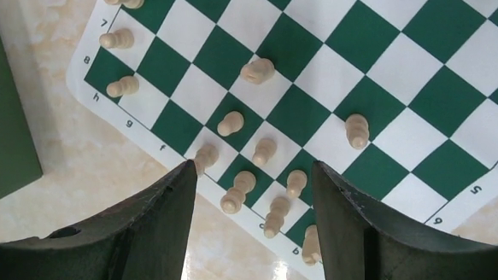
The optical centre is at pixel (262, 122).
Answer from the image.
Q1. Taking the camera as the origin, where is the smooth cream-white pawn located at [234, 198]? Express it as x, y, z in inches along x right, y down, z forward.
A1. (-0.8, 2.2, 9.6)

